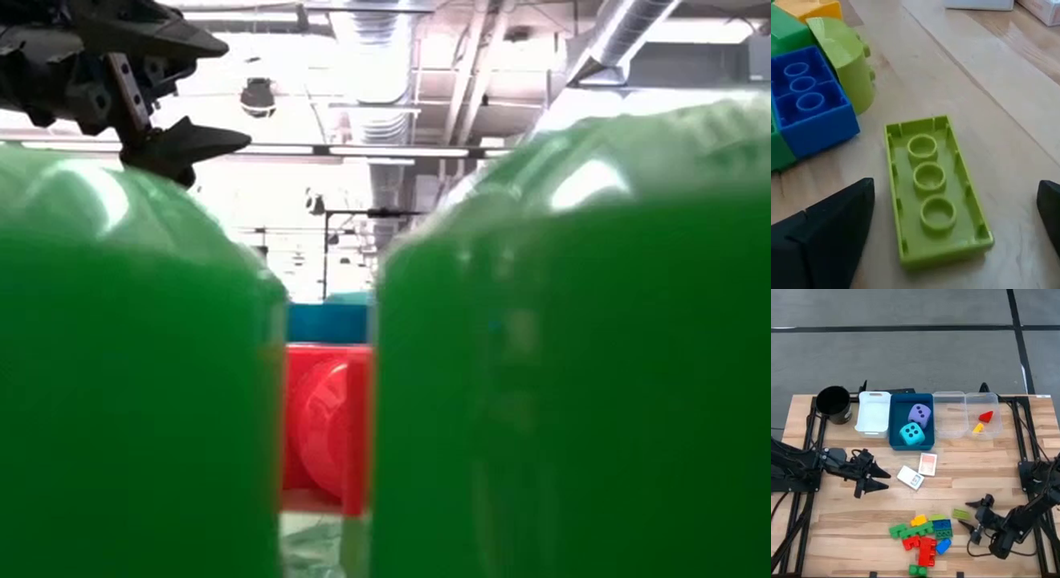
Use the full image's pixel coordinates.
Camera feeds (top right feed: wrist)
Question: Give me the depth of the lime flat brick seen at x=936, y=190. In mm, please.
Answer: approx. 104 mm

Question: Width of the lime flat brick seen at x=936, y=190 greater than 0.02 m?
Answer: yes

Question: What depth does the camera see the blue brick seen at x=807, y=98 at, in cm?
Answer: approx. 11.6 cm

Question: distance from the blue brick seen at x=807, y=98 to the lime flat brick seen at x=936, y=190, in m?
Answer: approx. 0.070 m

